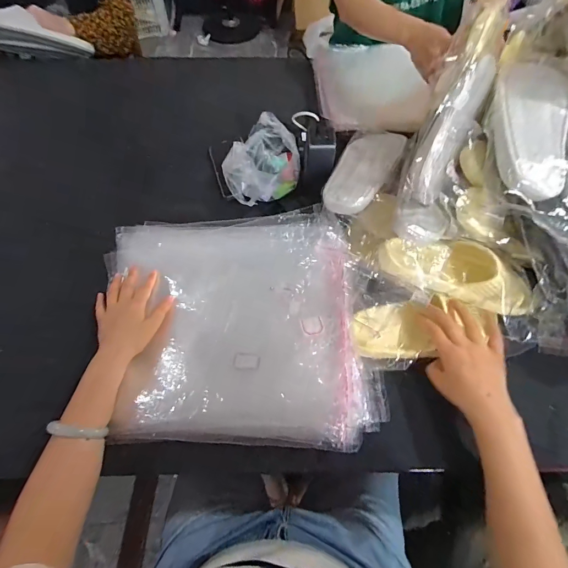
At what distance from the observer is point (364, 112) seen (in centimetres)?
73.4

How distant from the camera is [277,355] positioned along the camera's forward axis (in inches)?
18.33

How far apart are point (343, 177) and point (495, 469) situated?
1.512ft

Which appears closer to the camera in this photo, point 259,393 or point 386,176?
point 259,393

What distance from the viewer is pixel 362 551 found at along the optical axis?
1.605 feet

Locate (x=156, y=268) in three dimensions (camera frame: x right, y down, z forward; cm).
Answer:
(-21.7, -2.7, 54.1)

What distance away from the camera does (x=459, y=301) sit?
1.489 ft

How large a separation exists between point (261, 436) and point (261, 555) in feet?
0.456

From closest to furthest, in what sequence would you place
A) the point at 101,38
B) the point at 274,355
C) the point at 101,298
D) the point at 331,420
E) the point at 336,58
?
the point at 331,420
the point at 274,355
the point at 101,298
the point at 336,58
the point at 101,38

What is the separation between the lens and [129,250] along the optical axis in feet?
1.798

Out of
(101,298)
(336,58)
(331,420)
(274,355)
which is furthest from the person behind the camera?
(336,58)

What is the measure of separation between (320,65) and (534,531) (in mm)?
955

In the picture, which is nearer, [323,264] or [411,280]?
[411,280]

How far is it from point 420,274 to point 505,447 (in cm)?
22.0

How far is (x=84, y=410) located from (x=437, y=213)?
0.577 meters

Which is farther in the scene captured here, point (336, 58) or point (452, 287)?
point (336, 58)

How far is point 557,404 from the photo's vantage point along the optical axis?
469 mm

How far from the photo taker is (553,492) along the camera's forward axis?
66.5 centimetres

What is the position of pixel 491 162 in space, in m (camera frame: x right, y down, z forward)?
(0.292, -0.171, 0.450)

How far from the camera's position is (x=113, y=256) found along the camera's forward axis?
55.2cm

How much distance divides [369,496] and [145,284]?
53.8cm

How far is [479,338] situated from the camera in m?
0.433

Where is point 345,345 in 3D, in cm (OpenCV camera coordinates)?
(8.7, 8.7, 45.0)
